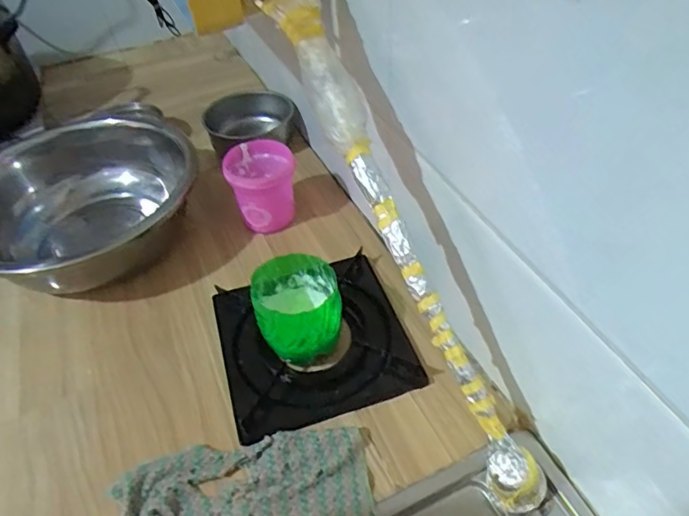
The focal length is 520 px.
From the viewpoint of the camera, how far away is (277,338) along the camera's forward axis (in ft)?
1.791

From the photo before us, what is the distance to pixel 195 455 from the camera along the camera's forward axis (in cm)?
51.6

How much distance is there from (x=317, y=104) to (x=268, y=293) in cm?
22.2

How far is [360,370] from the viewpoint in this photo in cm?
57.1

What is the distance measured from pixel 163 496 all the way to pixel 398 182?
386 mm

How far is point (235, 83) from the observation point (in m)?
1.073

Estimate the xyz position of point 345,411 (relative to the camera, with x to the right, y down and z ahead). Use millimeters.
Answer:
(1, 162, 546)

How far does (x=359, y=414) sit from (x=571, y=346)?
22.3 centimetres

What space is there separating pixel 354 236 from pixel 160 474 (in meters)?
0.410

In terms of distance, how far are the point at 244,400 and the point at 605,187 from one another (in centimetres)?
41.7

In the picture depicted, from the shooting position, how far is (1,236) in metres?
0.687

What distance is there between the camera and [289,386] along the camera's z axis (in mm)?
564

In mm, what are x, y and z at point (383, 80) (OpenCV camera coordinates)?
(41, -185, 536)

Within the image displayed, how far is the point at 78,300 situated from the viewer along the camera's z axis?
67.6 centimetres

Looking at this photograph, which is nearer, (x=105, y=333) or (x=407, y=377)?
(x=407, y=377)

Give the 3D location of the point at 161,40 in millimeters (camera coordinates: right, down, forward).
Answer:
(-399, -474, 1125)

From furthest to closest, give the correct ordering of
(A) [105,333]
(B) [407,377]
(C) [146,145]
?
(C) [146,145] → (A) [105,333] → (B) [407,377]

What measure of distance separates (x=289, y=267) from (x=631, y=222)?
1.128ft

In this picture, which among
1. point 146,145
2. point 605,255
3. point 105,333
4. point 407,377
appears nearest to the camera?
point 605,255

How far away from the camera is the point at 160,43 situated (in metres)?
1.130

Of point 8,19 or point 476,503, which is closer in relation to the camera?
point 476,503

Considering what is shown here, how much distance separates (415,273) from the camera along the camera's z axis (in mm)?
454

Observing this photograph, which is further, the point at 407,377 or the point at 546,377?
the point at 407,377
